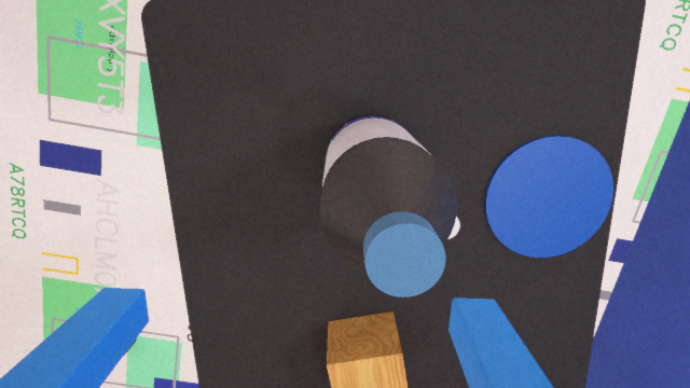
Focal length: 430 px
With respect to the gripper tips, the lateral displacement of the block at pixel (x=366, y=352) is 2.5 centimeters right.
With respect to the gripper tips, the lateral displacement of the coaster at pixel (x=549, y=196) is 17.2 centimeters right.
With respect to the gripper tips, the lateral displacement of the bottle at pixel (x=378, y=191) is 2.4 centimeters right.
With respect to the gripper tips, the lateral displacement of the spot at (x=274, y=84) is 4.4 centimeters left.
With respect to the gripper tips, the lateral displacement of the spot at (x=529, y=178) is 15.5 centimeters right.
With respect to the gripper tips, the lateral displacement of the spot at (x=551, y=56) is 16.1 centimeters right.
